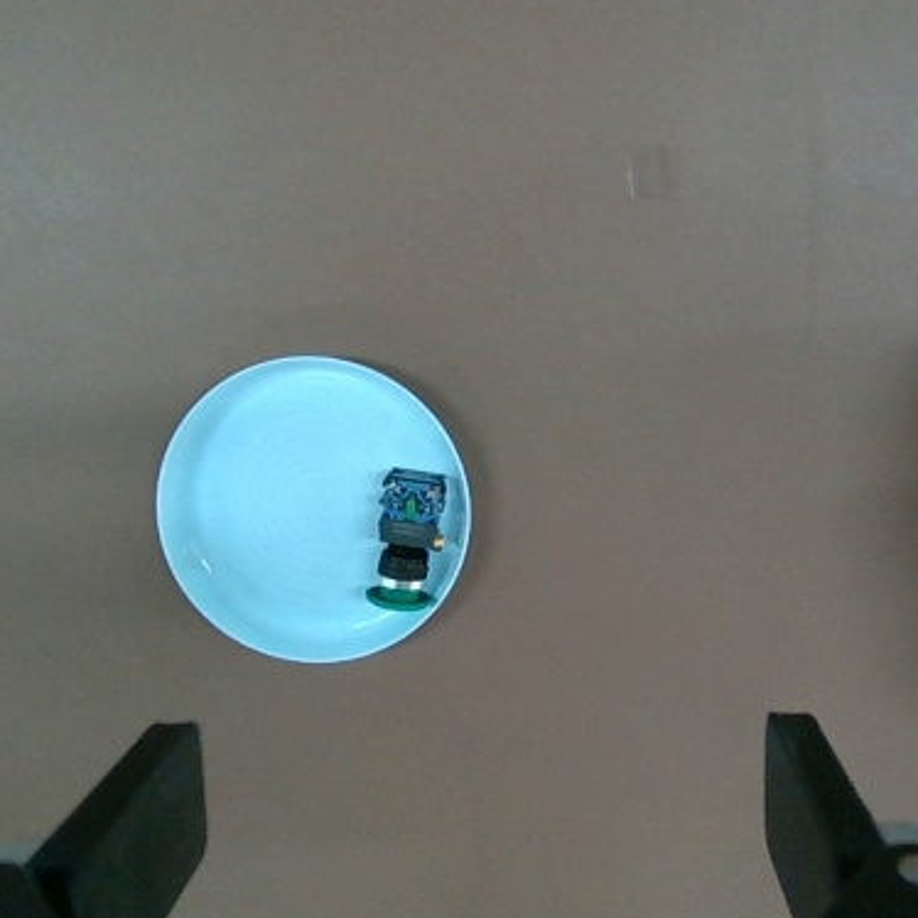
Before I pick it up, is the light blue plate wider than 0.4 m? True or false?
False
